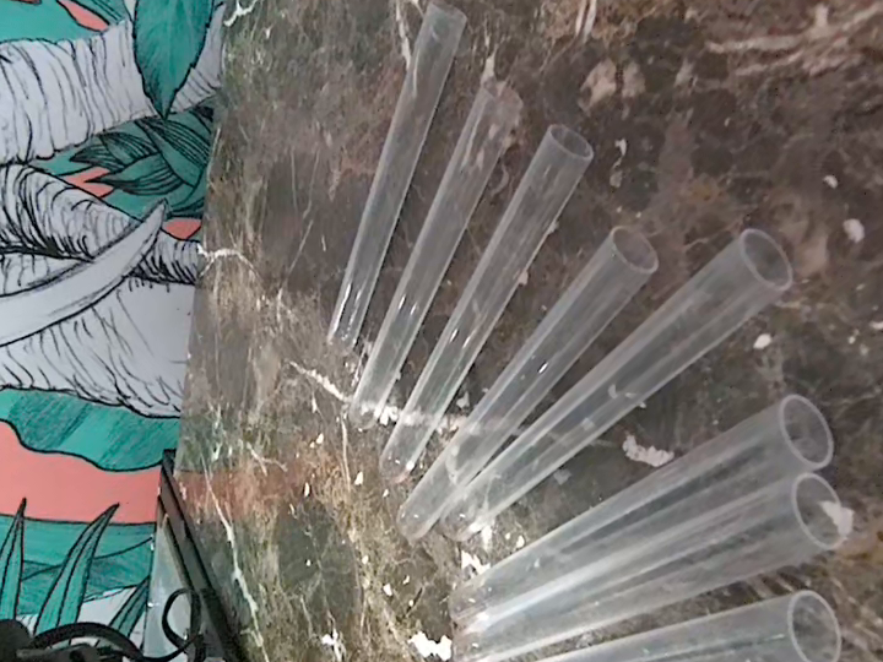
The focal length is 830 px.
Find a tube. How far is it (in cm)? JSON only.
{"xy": [438, 32], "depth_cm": 31.6}
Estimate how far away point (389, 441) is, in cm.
35.3
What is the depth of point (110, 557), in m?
0.794
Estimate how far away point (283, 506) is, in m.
0.475
